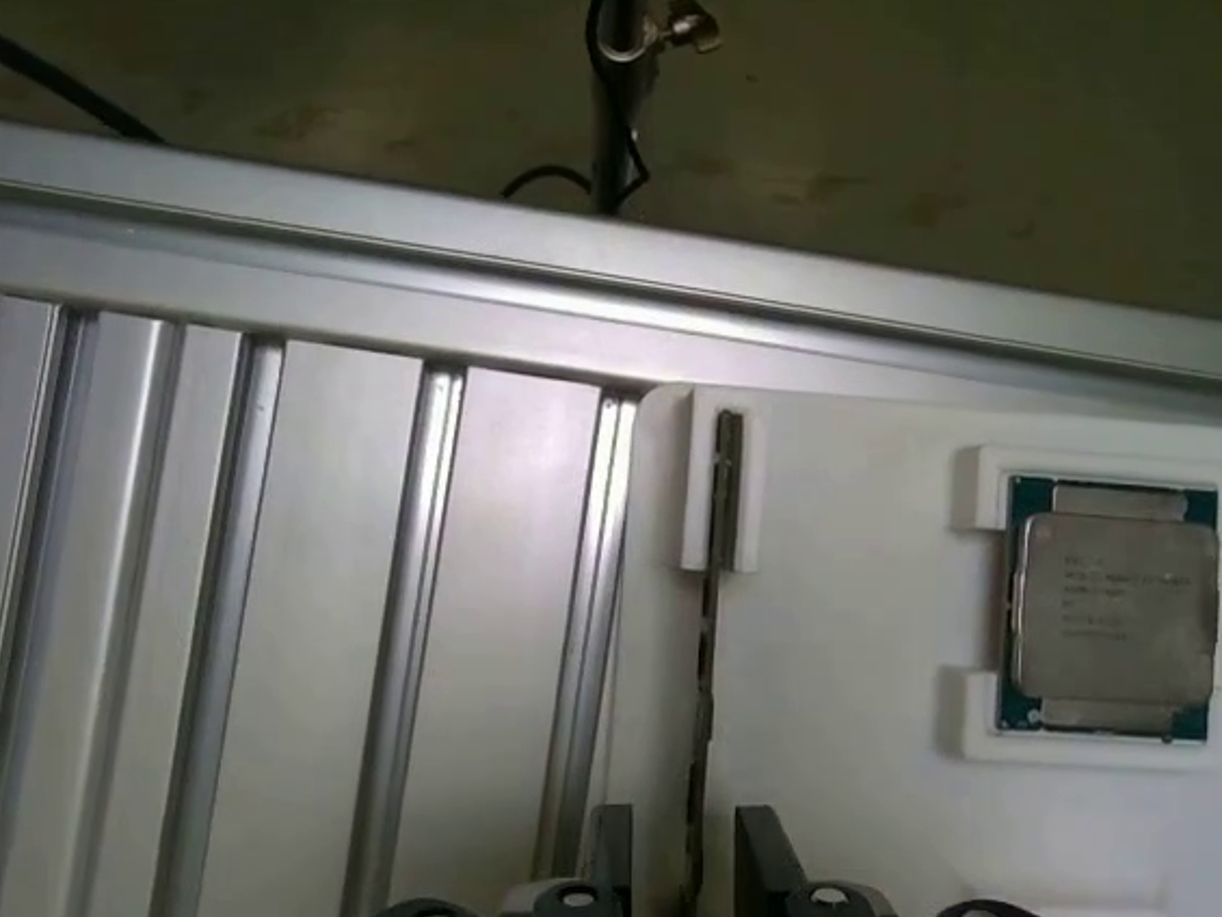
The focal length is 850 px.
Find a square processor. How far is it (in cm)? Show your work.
Location: (1114, 623)
Edge pixels: (1104, 732), (1118, 484)
Apparent span = √((1118 − 1104)² + (732 − 484)²) = 248 px
Physical span ≈ 5.1 cm
Distance from the camera = focal length × physical span / apparent span = 850 × 5.1 / 248 = 17.5 cm
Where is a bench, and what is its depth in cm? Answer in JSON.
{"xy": [323, 634], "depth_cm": 18.5}
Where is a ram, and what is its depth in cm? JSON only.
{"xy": [697, 699], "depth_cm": 17.5}
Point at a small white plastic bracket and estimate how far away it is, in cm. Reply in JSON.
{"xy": [695, 504], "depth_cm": 16.1}
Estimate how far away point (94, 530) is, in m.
0.18
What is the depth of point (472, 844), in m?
0.18
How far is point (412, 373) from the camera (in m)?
0.19
